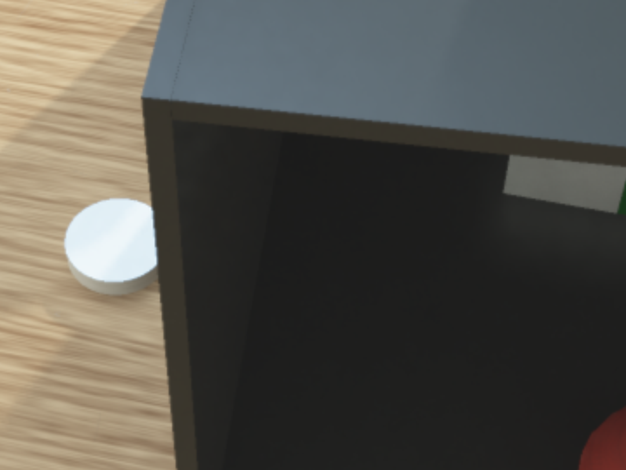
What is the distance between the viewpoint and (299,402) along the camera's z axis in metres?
0.761

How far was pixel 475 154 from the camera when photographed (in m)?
0.856

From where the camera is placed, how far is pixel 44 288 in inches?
31.81

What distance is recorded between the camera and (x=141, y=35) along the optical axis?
916 millimetres

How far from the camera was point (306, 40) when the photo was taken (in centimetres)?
48.3

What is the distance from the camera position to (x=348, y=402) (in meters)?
0.761

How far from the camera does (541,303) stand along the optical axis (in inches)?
31.43

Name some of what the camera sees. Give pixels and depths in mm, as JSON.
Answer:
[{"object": "cap", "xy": [113, 248], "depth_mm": 809}]
